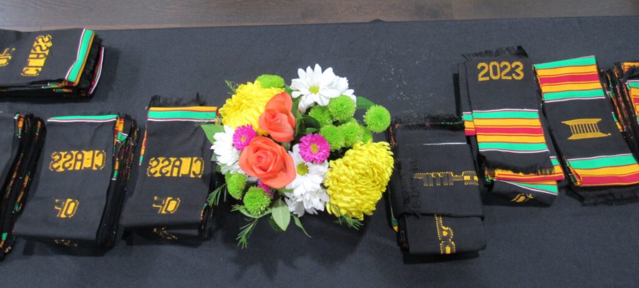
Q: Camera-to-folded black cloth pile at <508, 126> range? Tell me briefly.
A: Estimated at 71.8 centimetres.
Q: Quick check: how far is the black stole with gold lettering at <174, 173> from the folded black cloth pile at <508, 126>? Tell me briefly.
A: Just about 55.9 centimetres.
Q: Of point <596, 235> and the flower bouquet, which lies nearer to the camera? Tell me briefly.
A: The flower bouquet.
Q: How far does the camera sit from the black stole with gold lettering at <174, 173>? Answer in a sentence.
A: It's about 68.1 centimetres away.
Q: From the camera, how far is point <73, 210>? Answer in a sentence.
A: Its depth is about 67.3 centimetres.
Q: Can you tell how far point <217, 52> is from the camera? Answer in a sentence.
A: That's 85.3 centimetres.
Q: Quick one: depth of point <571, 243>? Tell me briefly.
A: Maybe 70.4 centimetres.
